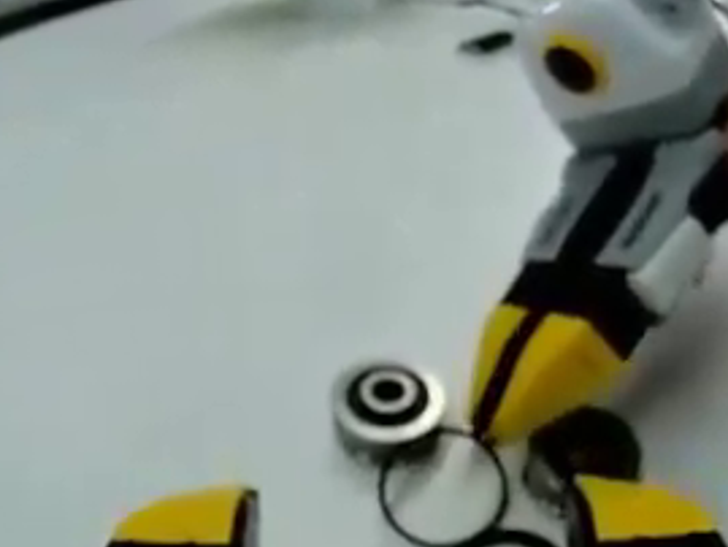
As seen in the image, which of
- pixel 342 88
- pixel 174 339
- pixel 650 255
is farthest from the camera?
pixel 342 88

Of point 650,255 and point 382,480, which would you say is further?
point 382,480

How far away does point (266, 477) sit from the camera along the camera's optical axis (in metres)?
0.20

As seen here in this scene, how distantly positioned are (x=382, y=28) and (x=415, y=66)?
7.30 inches

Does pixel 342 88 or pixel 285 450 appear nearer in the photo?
pixel 285 450

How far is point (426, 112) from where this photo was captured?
0.47 m

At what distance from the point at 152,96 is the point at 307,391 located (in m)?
0.41

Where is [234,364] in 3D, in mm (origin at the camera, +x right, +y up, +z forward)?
(-57, -40, 246)

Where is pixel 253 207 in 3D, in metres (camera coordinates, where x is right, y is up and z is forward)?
(-0.069, 0.040, 0.351)

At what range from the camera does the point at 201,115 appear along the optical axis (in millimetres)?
480

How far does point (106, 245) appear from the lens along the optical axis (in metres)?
0.32

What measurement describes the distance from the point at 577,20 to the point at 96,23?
96.9 cm

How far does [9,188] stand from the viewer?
0.38 m

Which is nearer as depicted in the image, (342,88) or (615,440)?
(615,440)

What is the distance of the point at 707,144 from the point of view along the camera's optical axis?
0.574 feet

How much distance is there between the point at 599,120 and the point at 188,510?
0.646 ft

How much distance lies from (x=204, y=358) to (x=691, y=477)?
0.686ft

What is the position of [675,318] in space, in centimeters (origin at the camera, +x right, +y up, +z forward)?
(15.6, -2.5, 26.1)

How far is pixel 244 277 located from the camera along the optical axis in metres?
0.30

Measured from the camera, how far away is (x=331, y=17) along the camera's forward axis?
2.603 feet

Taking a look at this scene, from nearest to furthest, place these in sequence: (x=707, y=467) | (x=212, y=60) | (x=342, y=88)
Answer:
(x=707, y=467) → (x=342, y=88) → (x=212, y=60)

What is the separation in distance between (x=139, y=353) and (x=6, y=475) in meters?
0.09

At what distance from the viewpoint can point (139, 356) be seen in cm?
24.9
